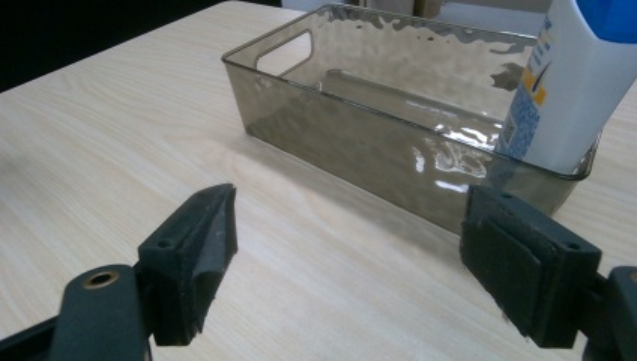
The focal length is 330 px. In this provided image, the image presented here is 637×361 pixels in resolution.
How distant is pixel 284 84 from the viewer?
0.24 m

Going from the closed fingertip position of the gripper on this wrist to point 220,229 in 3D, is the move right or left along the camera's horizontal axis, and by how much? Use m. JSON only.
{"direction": "left", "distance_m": 0.034}

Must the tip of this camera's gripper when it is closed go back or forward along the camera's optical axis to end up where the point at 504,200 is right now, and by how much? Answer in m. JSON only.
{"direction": "back", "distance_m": 0.029}

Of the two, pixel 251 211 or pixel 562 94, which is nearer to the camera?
pixel 562 94

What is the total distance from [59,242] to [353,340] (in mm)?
230

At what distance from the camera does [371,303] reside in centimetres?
19.5

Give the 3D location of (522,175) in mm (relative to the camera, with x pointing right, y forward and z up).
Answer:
(102, 162, 2)

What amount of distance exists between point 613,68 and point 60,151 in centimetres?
42.7

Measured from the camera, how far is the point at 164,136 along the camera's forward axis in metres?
0.33

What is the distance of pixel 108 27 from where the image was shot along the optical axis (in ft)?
2.93

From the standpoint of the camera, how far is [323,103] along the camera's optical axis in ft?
0.73

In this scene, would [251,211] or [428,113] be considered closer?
[251,211]

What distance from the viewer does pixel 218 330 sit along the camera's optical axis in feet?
0.63

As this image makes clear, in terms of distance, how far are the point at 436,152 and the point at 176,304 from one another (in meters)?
0.16

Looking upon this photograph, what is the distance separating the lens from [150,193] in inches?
10.89

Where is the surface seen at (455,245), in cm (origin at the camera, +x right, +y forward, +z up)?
(9.2, 21.8, -4.4)

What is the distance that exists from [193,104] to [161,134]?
0.192ft

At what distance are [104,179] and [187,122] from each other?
98 millimetres

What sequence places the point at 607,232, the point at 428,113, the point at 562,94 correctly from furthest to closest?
1. the point at 428,113
2. the point at 607,232
3. the point at 562,94

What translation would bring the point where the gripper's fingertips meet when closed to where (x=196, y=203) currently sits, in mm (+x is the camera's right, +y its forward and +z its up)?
(-40, -29, 1)

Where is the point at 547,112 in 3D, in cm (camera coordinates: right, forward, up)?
(10.4, 14.7, 3.1)

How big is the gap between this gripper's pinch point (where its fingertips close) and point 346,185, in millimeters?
153

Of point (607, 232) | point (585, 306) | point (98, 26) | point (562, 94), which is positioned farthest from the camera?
point (98, 26)

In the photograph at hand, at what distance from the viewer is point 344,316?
191 millimetres

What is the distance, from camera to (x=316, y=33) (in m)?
0.35

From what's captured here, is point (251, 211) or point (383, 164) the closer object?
point (383, 164)

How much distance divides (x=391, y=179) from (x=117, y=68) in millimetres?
438
